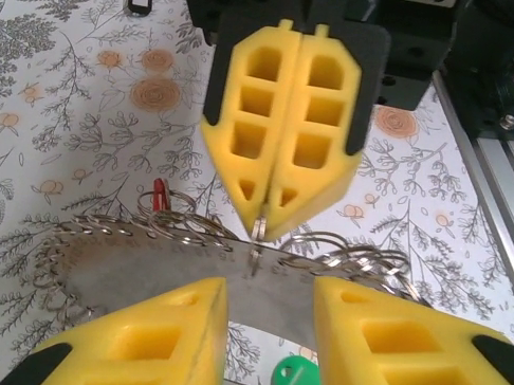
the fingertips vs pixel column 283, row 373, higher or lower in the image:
higher
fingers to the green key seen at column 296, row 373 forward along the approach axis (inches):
3
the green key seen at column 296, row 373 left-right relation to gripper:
right
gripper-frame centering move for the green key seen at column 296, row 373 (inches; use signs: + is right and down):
[1, 5]
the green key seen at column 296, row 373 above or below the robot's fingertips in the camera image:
below
